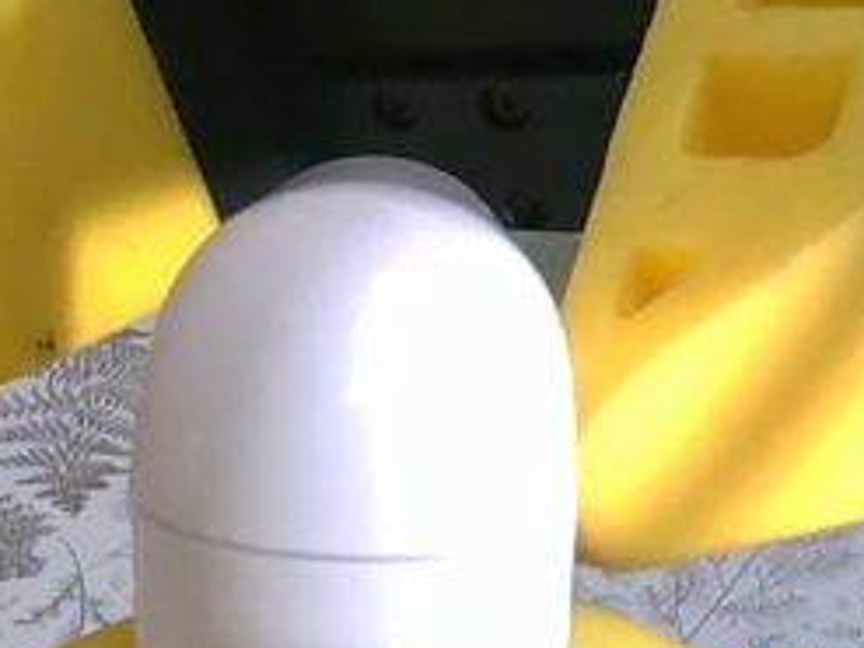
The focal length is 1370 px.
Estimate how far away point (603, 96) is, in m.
0.16
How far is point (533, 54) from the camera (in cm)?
16.6
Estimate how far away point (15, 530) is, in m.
0.51
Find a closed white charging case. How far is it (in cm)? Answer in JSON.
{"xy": [351, 576], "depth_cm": 5.7}
